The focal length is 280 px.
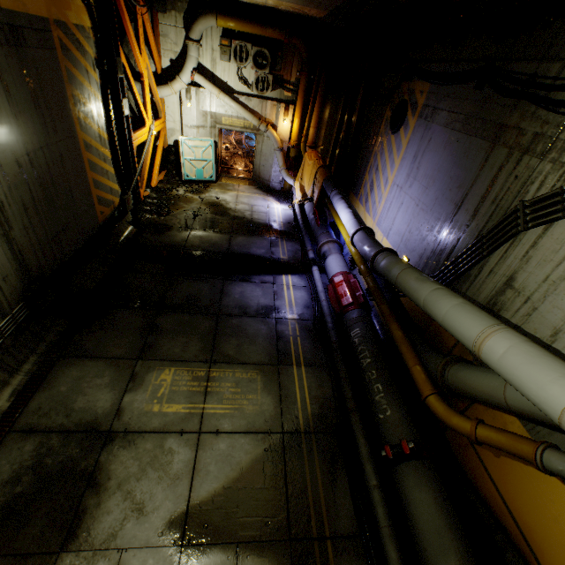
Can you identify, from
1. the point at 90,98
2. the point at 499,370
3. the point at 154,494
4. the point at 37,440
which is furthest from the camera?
the point at 90,98

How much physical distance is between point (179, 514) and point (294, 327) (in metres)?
4.40

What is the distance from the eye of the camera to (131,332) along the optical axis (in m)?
6.50

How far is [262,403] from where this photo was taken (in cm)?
564

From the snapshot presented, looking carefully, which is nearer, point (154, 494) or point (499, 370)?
point (499, 370)

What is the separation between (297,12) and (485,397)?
47.3ft

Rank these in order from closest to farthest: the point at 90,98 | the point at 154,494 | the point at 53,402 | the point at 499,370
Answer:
1. the point at 499,370
2. the point at 154,494
3. the point at 53,402
4. the point at 90,98

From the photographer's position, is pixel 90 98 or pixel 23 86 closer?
pixel 23 86

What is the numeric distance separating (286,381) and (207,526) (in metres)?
2.73

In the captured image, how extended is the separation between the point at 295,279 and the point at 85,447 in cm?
647

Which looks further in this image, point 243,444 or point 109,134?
point 109,134

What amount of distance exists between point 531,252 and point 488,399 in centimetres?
215

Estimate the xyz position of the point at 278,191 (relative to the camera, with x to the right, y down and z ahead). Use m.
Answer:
(-0.22, -5.01, 15.49)

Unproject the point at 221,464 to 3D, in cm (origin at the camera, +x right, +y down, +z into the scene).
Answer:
(-102, 302, 468)

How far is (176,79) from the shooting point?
12148 mm

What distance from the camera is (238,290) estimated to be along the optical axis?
8.27 meters

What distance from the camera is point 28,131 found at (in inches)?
208

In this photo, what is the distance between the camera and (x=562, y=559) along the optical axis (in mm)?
3328

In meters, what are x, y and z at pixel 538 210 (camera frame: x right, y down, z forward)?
(3.54, -0.99, 3.89)

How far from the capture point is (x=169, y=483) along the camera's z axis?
437 cm

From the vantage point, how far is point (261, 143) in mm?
14633

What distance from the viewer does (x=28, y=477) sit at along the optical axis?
4.16 metres

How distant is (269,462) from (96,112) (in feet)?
30.6
